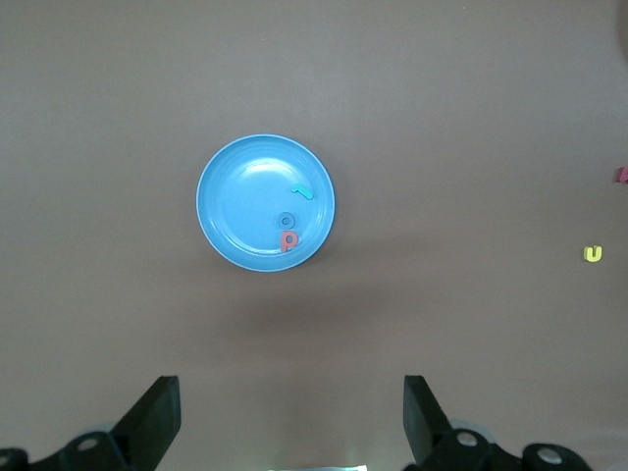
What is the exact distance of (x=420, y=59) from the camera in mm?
537

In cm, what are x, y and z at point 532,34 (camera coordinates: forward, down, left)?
(53.5, -29.1, -30.6)

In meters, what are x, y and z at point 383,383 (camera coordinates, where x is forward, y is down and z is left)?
(0.627, 0.237, -0.109)

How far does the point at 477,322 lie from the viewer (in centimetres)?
61.3

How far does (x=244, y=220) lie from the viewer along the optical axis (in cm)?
56.6

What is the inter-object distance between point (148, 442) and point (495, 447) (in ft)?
0.35

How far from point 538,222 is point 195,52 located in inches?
22.29

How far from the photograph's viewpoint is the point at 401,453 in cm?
65.2

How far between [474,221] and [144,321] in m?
0.54

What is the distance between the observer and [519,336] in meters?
0.62

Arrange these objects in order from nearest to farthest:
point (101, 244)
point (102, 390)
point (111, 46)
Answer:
point (111, 46)
point (101, 244)
point (102, 390)

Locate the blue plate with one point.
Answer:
(235,205)

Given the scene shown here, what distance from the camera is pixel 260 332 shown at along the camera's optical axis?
60.5cm

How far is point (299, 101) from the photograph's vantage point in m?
0.54

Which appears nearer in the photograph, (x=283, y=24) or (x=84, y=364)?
(x=283, y=24)

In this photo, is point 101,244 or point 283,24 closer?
point 283,24

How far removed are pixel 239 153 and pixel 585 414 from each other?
721mm

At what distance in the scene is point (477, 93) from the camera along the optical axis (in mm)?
548
